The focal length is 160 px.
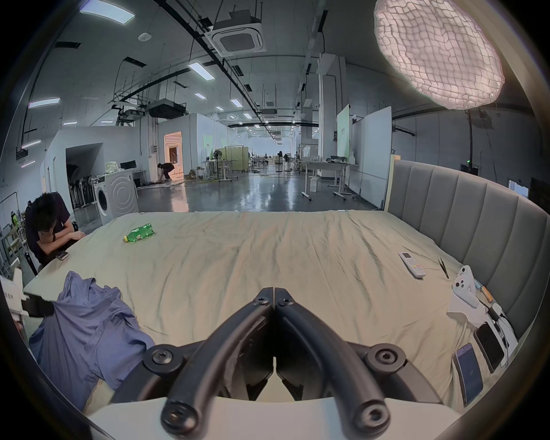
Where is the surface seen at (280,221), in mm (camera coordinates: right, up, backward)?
(28, -6, -804)

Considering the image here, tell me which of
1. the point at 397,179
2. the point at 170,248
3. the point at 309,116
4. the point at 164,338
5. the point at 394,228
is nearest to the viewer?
the point at 164,338

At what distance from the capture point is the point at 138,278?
364mm

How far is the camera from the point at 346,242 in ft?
1.944

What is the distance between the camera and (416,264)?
15.73 inches

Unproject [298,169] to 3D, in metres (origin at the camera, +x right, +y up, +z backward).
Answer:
(0.995, 2.133, -6.588)

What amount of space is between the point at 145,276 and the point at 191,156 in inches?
277.37

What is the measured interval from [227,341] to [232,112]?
8.299 m

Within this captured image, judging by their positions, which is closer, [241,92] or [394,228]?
[394,228]

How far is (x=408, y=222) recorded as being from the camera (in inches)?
27.64

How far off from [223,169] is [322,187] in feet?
11.460

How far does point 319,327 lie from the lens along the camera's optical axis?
0.064 meters

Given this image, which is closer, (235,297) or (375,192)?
(235,297)

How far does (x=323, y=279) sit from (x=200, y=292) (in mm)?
326

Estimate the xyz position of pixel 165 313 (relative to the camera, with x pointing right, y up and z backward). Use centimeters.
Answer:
(-25.3, -21.4, -27.7)

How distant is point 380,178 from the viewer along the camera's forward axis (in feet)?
7.707

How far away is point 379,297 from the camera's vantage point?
1.073 ft

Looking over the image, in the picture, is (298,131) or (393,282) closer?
(393,282)

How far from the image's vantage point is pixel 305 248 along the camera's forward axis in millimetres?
565

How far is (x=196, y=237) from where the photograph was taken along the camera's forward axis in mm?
637

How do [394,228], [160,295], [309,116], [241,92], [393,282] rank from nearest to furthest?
[160,295], [393,282], [394,228], [241,92], [309,116]

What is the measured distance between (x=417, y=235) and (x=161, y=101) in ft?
25.256

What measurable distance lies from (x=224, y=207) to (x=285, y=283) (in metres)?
2.672
